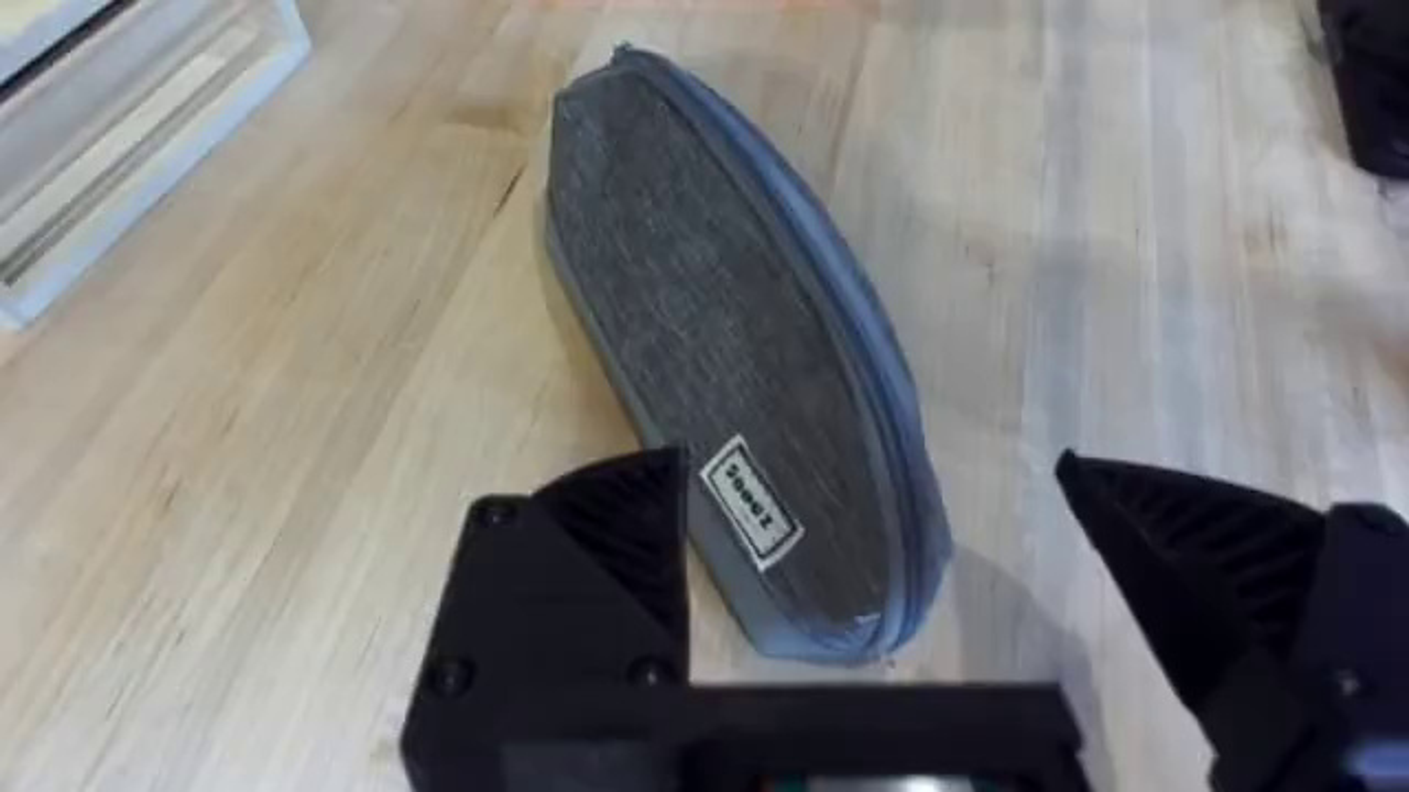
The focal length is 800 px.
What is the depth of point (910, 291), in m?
0.331
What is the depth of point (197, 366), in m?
0.301
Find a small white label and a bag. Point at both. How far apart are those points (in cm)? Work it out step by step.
Small white label: pixel (771, 531), depth ≈ 23.7 cm
Bag: pixel (721, 295), depth ≈ 23.7 cm
Offset across the image ≈ 7.1 cm
Depth offset = 23.7 − 23.7 = 0.0 cm
Total distance = √(offset across the image² + depth offset²) = √(7.1² + 0.0²) = 7.1 cm
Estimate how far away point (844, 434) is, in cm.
21.2
